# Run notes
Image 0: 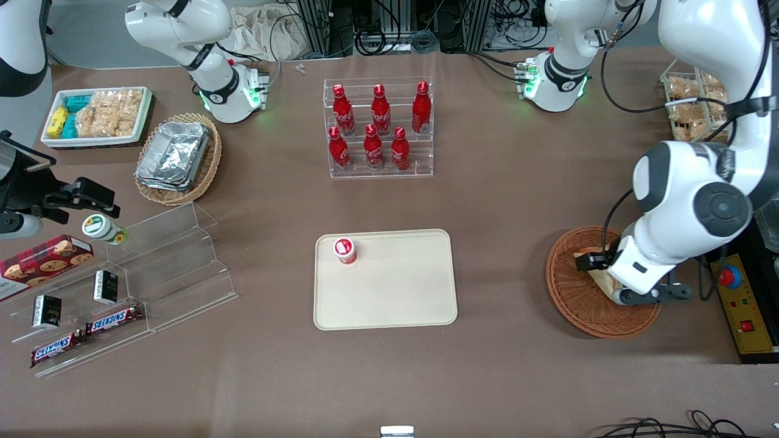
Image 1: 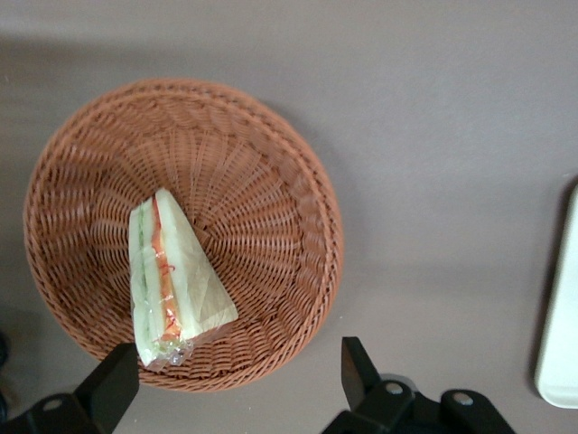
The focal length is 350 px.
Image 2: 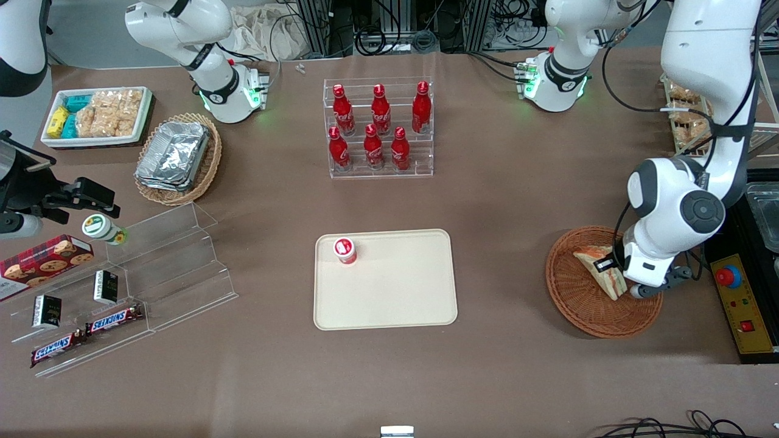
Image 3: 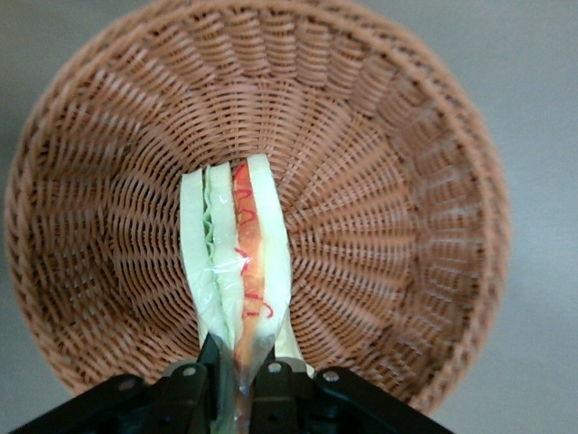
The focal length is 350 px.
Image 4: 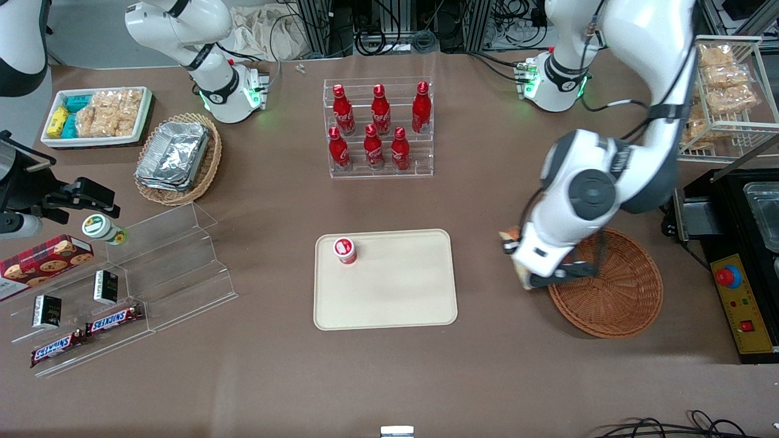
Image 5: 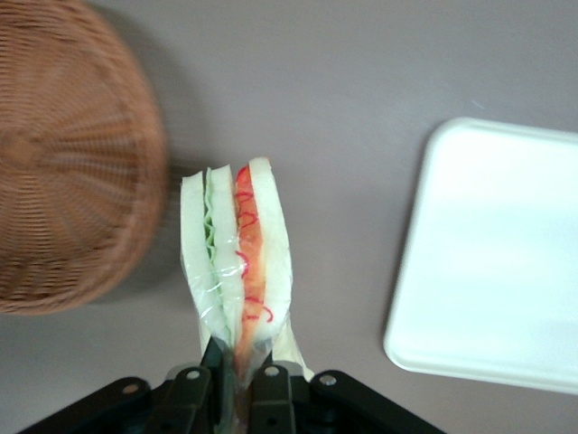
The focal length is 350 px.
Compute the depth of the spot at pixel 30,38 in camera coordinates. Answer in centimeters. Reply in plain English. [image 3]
23.9 centimeters.

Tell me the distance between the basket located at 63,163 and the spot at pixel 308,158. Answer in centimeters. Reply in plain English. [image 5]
Close to 23.3 centimeters.

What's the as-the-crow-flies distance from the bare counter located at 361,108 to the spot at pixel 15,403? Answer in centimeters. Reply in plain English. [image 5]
approx 50.9 centimeters

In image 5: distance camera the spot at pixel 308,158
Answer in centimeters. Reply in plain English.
Estimated at 34.2 centimeters.

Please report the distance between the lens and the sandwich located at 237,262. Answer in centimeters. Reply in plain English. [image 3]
Depth: 14.1 centimeters.

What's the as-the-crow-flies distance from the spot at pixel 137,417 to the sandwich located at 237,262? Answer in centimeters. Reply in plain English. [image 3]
Roughly 6.1 centimeters in a straight line.

